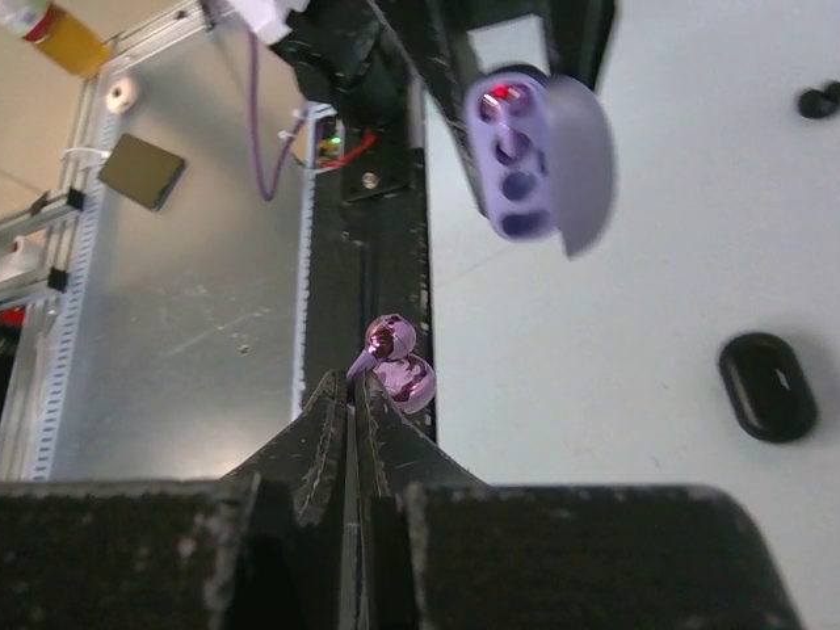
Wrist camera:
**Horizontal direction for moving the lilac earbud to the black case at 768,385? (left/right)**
right

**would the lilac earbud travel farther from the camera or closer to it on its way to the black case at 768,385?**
farther

